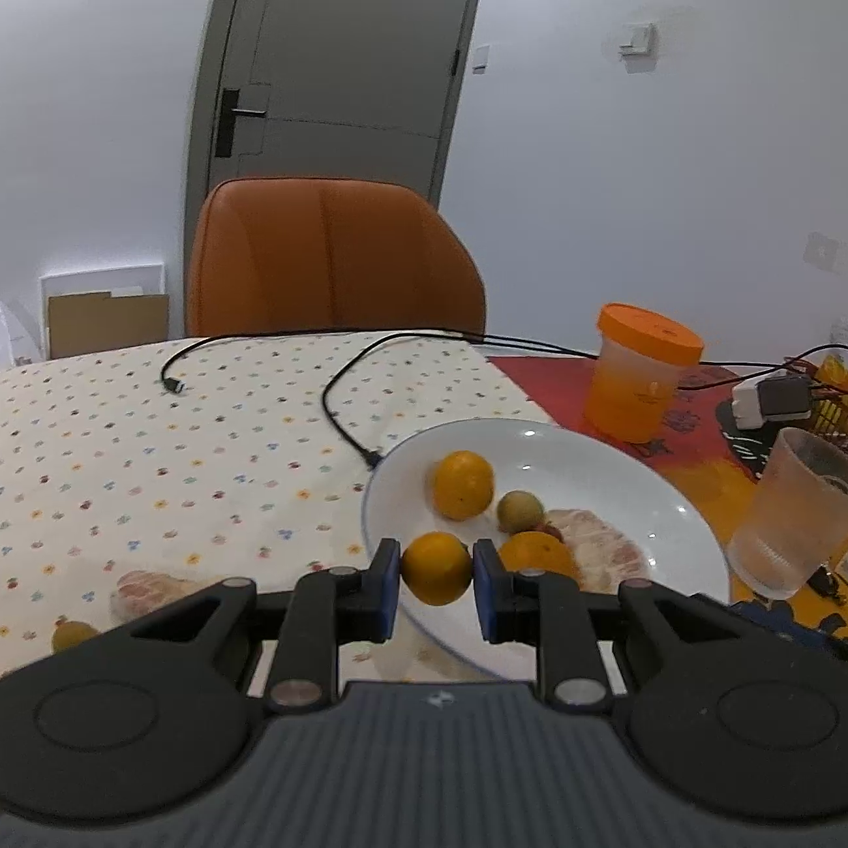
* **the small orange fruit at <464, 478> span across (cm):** 3.4
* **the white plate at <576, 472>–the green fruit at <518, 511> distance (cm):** 7.0
